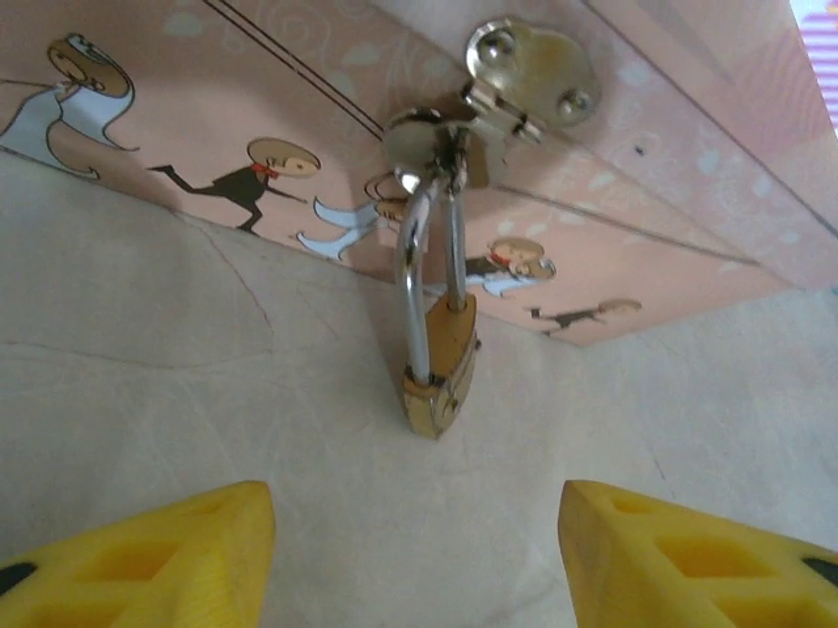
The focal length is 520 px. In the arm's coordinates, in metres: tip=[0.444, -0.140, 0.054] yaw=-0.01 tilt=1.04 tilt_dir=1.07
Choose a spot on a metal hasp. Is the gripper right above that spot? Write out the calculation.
Metal hasp: at (533, 85)
Going straight down, the gripper lands at: (330, 516)
Offset right in the image ≈ -0.015 m, after correcting for the viewing angle (in raw pixels, the point is right of the landing spot)
Offset up in the image ≈ 0.055 m
Image right, in the arm's axes = (cos(yaw), sin(yaw)) = (cos(-0.01), sin(-0.01)) = (1.000, -0.010)
Image up, in the arm's axes = (-sin(yaw), cos(yaw)) = (0.010, 1.000)
Move = offset right × image right + offset up × image up = -0.015 × (1.000, -0.010) + 0.055 × (0.010, 1.000) = (-0.014, 0.055) m
Target = tip + move = (0.444, -0.140) + (-0.014, 0.055) = (0.430, -0.085) m
Distance to move = √((-0.014)² + 0.055²) = 0.057 m
Lined up (within 0.02 m)? 0.057 ≥ 0.02, so no
